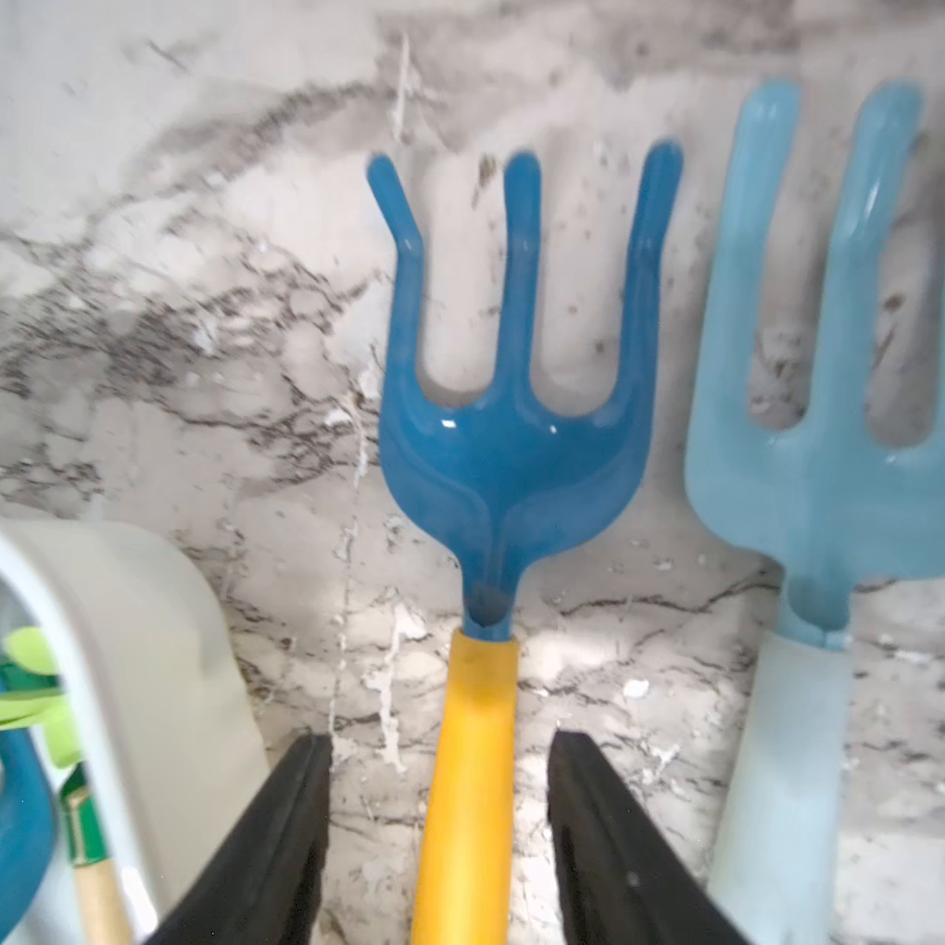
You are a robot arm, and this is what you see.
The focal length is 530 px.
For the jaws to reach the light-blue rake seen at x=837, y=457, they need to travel 3.8 inches right, 1.4 inches up and 2.0 inches forward.
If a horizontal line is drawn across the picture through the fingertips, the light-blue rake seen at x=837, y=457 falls above it.
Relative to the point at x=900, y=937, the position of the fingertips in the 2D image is higher.
